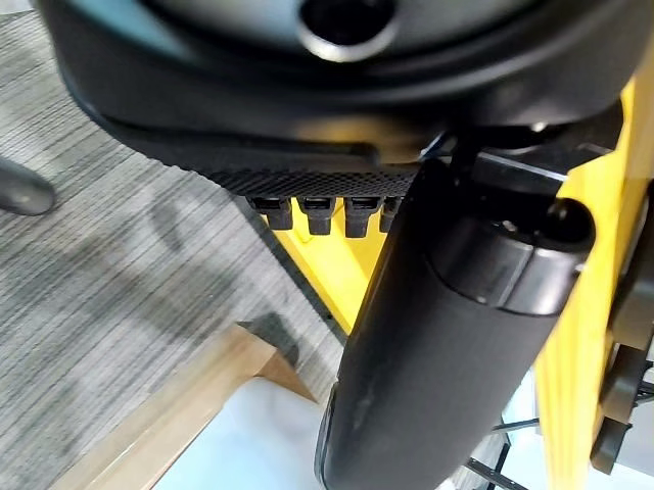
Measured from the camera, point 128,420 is 55.0 cm away.
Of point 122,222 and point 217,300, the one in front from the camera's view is point 122,222.
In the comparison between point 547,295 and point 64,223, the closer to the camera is point 547,295.
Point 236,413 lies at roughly 48.4 cm from the camera.
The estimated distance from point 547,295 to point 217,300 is 65.4 cm.
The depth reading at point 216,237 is 62.8 cm.
